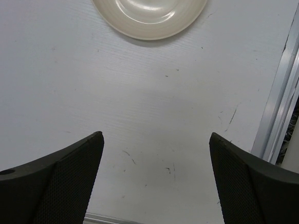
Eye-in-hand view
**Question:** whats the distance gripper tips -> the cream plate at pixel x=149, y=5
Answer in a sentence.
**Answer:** It's 27.5 cm.

